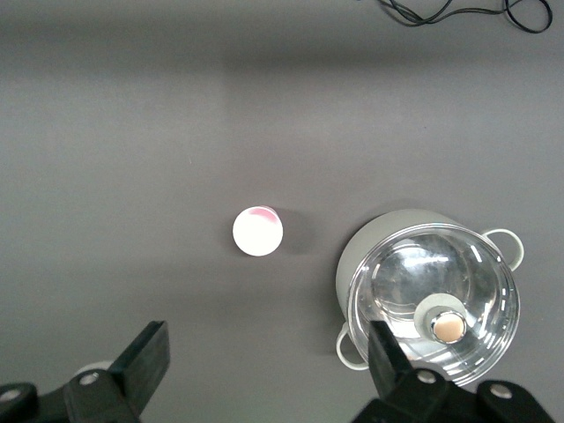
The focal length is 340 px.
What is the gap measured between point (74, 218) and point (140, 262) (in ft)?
0.47

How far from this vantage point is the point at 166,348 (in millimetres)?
154

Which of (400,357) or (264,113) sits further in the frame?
(264,113)

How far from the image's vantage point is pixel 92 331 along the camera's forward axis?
641 mm

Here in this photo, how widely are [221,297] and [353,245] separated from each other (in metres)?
0.26

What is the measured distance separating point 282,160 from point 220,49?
0.21 m

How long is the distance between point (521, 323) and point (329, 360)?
1.177 feet

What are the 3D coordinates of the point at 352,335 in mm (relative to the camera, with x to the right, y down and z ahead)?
(100, 179, 497)

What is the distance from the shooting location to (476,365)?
0.51 metres

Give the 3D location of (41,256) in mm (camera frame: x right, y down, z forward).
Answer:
(-446, 79, 622)

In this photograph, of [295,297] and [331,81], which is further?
[295,297]

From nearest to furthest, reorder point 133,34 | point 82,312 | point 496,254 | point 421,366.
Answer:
1. point 496,254
2. point 421,366
3. point 133,34
4. point 82,312

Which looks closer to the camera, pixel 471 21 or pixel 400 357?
pixel 400 357

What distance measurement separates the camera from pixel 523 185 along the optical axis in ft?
1.91

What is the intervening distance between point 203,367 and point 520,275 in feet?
1.99

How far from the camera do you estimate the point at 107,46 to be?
0.57 metres

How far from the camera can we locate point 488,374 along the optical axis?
635 mm

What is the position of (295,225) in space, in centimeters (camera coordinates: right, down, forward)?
(2.0, 2.2, 60.4)

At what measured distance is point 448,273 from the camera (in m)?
0.56

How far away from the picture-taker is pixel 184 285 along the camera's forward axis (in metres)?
0.62

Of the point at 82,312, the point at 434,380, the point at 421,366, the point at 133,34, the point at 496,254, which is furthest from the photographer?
the point at 82,312

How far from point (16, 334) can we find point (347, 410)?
0.65 m

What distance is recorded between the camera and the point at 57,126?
58.8cm
